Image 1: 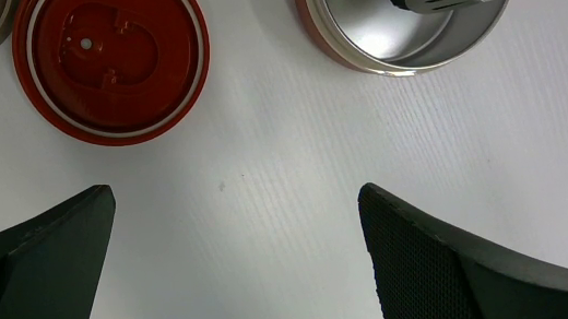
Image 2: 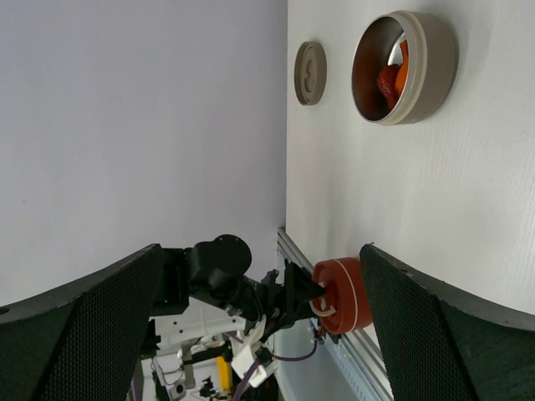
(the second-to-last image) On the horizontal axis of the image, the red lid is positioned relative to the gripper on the left.
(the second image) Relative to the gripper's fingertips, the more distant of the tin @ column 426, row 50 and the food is the food.
